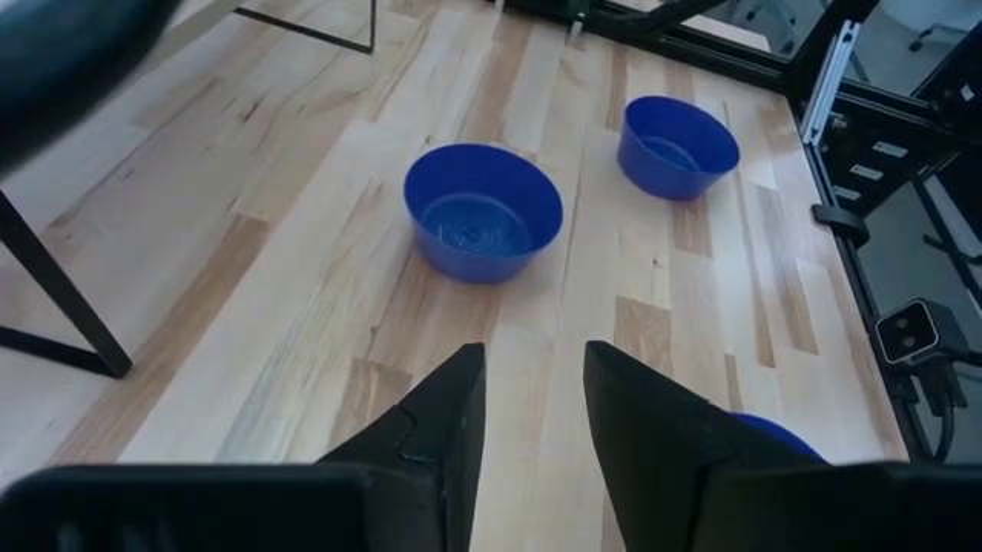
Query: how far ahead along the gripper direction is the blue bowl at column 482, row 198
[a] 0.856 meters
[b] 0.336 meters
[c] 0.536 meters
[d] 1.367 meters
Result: [b] 0.336 meters
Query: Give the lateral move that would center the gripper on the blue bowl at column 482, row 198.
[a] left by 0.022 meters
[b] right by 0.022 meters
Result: [a] left by 0.022 meters
